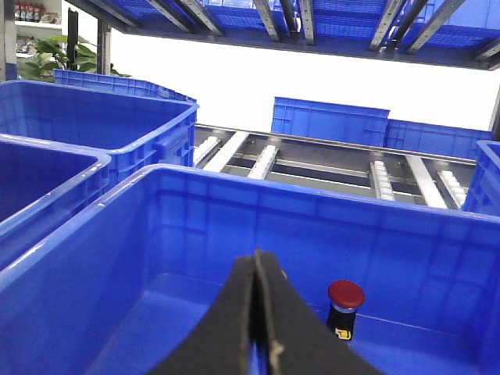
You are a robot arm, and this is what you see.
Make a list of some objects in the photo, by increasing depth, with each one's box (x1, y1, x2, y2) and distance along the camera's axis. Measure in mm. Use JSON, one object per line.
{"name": "blue plastic bin", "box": [0, 165, 500, 375], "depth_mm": 424}
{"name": "blue plastic bin", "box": [0, 134, 110, 270], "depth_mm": 518}
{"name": "blue plastic bin", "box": [462, 141, 500, 216], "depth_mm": 648}
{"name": "blue plastic bin", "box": [0, 80, 198, 187], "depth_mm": 824}
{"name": "metal roller conveyor rack", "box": [195, 124, 475, 209], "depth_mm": 927}
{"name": "blue plastic bin", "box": [272, 97, 389, 147], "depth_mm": 1461}
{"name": "blue plastic bin", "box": [54, 70, 196, 102], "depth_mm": 1617}
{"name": "blue plastic bin", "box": [384, 120, 491, 159], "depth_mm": 1748}

